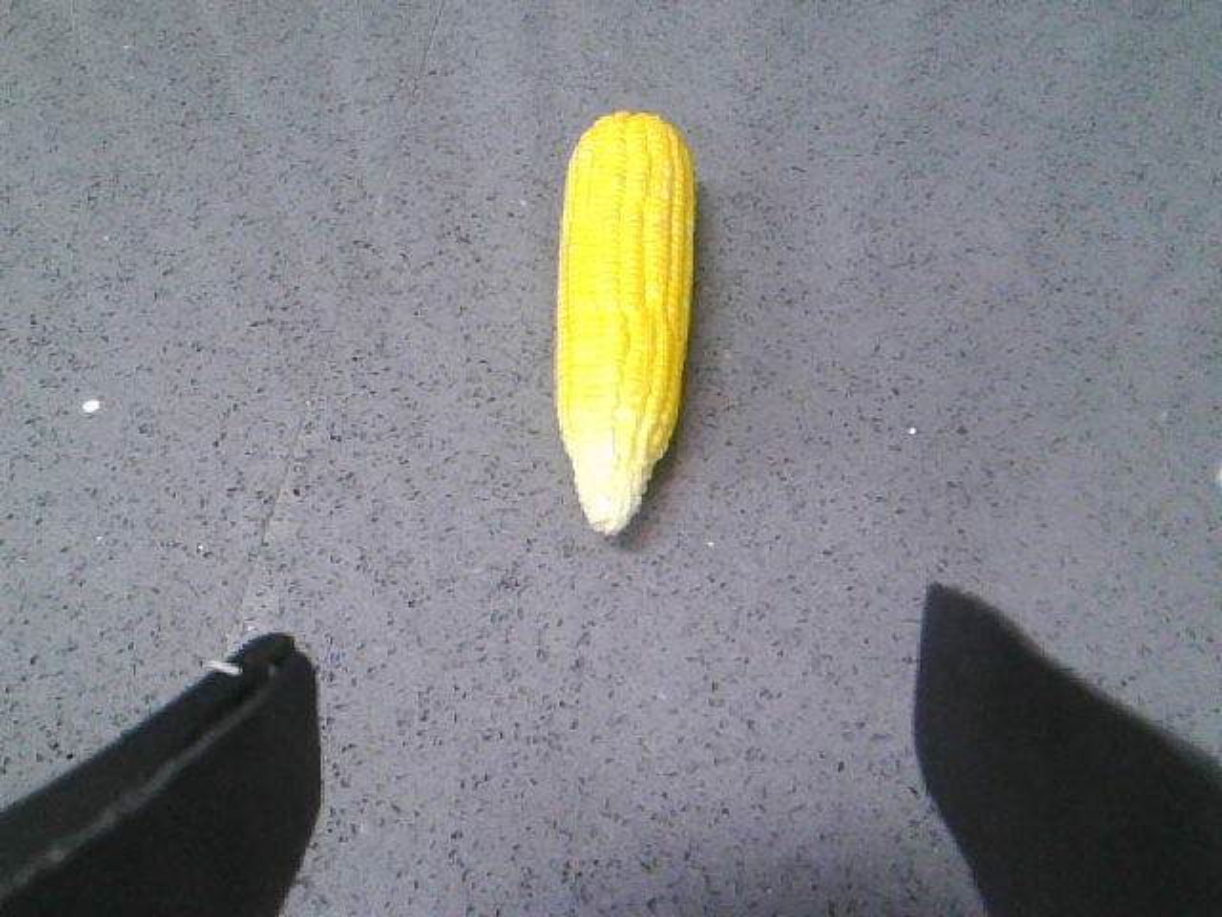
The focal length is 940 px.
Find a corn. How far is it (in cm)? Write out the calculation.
Pixel: (631, 195)
Opposite edges: (559, 321), (688, 325)
Span in pixels = √((688 − 559)² + (325 − 321)²) = 129 px
Physical span ≈ 4.5 cm
Depth = focal length × physical span ÷ span in pixels = 940 × 4.5 ÷ 129 = 32.8 cm
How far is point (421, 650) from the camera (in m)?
0.292
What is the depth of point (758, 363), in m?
0.358
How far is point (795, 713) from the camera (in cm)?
27.9
